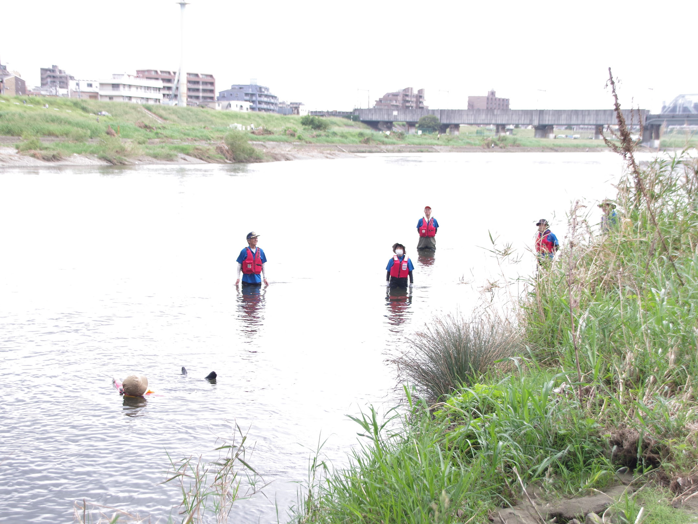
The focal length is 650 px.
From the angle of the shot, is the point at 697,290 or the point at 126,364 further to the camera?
the point at 126,364

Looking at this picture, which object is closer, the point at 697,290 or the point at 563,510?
the point at 563,510

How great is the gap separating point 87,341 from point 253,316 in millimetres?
3229

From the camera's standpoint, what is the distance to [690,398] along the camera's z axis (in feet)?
16.6

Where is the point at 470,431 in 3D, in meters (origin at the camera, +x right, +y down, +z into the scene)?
(0.98, 1.38, 5.26)

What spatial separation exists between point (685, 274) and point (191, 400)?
6.14 metres

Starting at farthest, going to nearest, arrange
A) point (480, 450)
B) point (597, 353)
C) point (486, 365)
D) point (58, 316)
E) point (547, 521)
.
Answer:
point (58, 316) > point (486, 365) > point (597, 353) > point (480, 450) > point (547, 521)

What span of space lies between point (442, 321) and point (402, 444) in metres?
3.24

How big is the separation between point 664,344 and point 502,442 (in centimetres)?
192

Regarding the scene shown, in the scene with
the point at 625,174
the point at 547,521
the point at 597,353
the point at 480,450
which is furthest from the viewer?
the point at 625,174

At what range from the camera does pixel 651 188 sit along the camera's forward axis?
8259 millimetres

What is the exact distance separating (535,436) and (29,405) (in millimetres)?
6521

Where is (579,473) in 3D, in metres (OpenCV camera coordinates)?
(1.69, 1.55, 4.72)

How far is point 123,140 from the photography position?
217 feet

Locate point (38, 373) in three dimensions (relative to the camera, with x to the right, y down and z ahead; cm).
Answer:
(-453, 162, 954)

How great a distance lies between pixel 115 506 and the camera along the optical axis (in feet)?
20.1

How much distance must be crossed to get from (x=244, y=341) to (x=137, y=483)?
4962 millimetres

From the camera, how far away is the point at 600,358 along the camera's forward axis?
5.93m

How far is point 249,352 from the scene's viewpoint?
35.6 feet

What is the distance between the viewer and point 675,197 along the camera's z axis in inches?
337

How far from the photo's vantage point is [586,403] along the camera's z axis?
540 centimetres

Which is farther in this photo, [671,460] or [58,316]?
[58,316]

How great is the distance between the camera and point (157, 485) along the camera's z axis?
6523 millimetres
